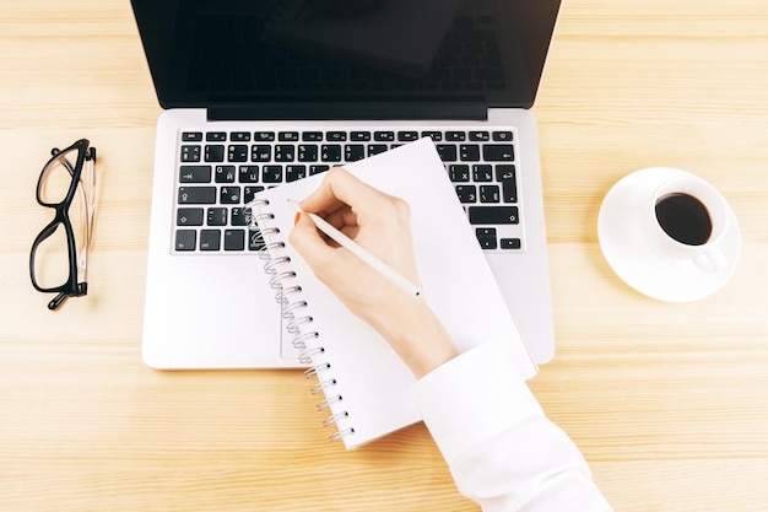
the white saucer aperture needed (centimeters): 11.6
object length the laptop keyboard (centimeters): 28.3
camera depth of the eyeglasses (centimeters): 82.7
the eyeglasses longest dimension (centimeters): 13.8
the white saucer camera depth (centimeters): 81.5
